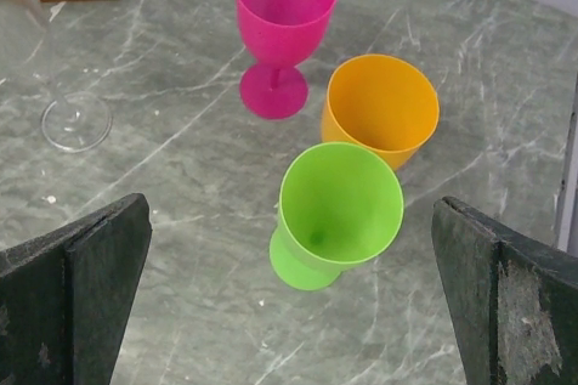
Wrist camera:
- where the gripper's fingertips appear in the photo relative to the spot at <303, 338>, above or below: above
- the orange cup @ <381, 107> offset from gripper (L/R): right: 6.3 cm
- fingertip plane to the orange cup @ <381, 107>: 19.8 cm
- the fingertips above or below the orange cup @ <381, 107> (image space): below
